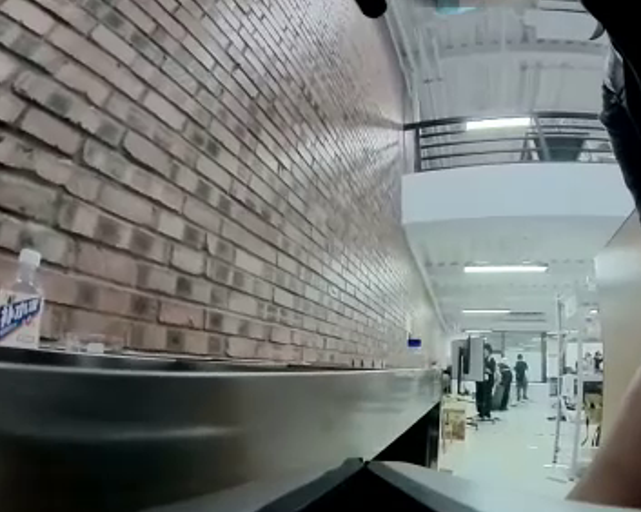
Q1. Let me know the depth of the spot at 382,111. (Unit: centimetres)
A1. That's 244.1cm.

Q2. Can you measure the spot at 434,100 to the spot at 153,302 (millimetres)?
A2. Somewhere around 5197mm.

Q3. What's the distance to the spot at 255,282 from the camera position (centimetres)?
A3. Estimated at 80.8cm.

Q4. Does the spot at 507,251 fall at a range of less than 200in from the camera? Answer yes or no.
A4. Yes.

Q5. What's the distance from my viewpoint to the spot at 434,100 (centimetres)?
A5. Depth: 433.9cm.

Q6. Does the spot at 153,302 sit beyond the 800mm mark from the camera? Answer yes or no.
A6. No.

